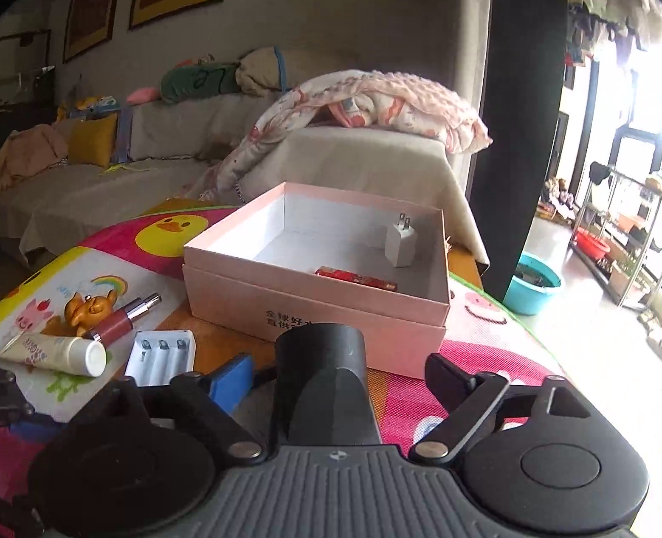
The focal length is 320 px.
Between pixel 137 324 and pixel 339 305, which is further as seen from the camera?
pixel 137 324

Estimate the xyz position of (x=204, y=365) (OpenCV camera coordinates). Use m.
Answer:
(-0.091, 0.068, 0.207)

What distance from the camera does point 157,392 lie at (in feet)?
0.265

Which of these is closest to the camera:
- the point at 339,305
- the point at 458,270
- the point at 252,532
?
the point at 252,532

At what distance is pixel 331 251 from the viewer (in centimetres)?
36.1

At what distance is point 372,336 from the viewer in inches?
8.04

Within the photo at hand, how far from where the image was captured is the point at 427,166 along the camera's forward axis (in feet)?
1.323

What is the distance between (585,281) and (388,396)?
2.056m

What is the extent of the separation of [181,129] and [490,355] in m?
1.319

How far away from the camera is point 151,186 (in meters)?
0.794

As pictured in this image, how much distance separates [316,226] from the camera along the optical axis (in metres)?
0.383

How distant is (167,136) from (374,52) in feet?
2.945

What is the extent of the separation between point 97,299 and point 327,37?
1236 millimetres

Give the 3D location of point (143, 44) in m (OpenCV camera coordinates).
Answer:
(-1.009, -1.222, 1.154)

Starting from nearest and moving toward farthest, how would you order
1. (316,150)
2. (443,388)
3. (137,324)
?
(443,388), (137,324), (316,150)

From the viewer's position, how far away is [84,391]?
0.165m

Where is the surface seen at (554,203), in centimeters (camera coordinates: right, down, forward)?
(214.9, -66.0, 246.5)

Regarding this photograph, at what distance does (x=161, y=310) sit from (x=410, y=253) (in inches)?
10.17

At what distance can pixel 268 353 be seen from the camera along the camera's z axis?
22.5 cm

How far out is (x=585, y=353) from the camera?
984 mm

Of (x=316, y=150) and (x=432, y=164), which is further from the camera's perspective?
(x=316, y=150)

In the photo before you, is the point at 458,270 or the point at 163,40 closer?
the point at 458,270

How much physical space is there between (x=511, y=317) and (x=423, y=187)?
0.213 m
